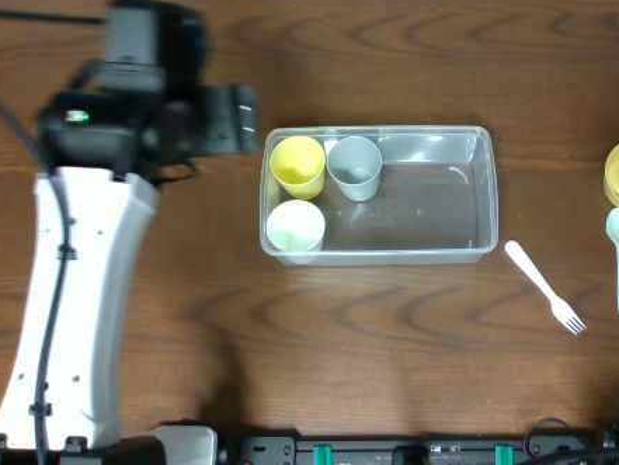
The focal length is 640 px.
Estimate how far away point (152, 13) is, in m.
0.480
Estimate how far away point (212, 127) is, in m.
0.614
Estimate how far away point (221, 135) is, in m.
0.615
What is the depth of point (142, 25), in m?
0.479
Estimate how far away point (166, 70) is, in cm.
50.7
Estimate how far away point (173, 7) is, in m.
0.504
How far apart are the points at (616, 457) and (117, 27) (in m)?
0.647
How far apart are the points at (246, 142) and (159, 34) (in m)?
0.160
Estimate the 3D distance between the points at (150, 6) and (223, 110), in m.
0.147
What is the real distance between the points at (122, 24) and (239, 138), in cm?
16.8
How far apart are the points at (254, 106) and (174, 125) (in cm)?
16.4
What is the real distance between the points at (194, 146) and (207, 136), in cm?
2.6
